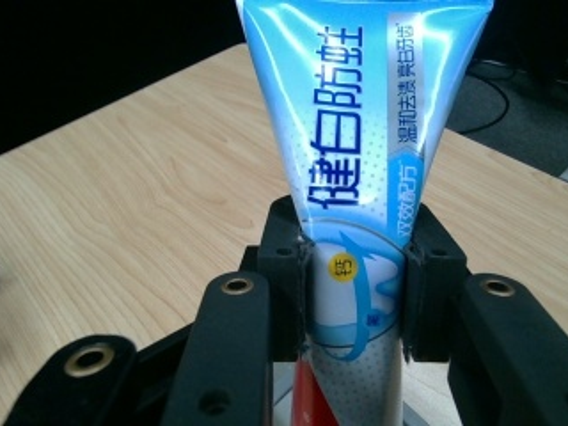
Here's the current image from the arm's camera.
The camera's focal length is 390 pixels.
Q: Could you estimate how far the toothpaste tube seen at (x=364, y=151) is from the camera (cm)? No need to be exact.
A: 8
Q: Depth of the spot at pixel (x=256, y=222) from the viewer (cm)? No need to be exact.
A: 35
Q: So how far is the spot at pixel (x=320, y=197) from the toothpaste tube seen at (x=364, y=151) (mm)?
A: 14
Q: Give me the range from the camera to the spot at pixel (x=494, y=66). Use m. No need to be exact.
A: 1.62
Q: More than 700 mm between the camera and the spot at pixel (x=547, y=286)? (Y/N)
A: N
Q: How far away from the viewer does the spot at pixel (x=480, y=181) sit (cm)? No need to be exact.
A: 36
